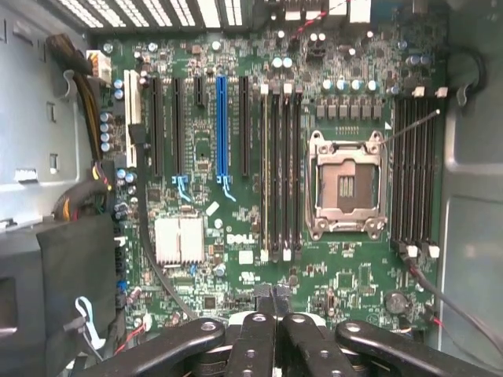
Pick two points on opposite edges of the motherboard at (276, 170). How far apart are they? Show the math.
Physical span ≈ 30.5 cm
Endpoints: (116, 170), (440, 170)
Apparent span = 440 − 116 = 324 px
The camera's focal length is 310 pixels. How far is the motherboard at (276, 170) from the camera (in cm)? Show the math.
Distance = focal length × physical span / apparent span = 310 × 30.5 / 324 = 29.2 cm
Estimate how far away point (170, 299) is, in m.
0.305
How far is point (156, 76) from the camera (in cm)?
28.3
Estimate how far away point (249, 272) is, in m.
0.302
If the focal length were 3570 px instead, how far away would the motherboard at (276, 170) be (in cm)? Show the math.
Distance = focal length × physical span / apparent span = 3570 × 30.5 / 324 = 336.1 cm
